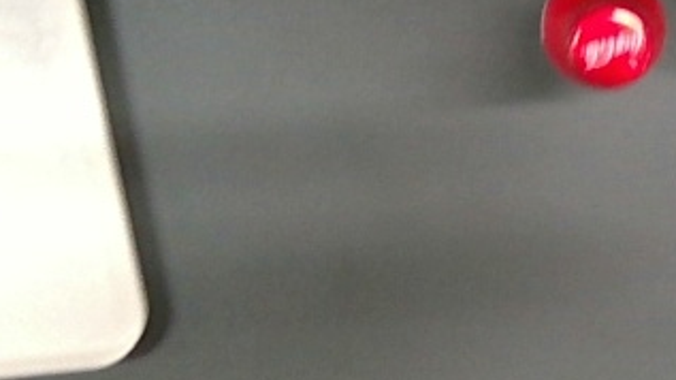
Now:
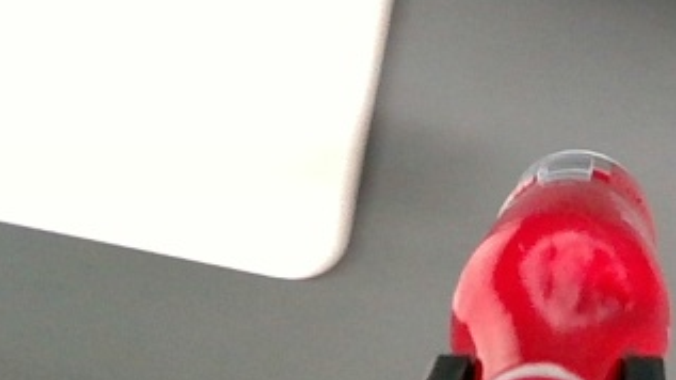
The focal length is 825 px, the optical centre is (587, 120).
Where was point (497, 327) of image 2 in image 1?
moved
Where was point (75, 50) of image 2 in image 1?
out of view
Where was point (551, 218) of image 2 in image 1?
moved
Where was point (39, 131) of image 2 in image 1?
out of view
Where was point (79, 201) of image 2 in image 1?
out of view
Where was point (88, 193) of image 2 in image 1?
out of view
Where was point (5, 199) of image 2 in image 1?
out of view
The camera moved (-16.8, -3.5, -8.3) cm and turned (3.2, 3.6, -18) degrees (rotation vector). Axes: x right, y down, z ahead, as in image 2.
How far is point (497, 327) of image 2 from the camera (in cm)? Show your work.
In image 1: it moved, so can't triangulate
Estimated depth ≈ 15.0 cm
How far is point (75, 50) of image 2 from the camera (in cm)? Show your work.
In image 1: out of view, so can't triangulate
Estimated depth ≈ 50.0 cm
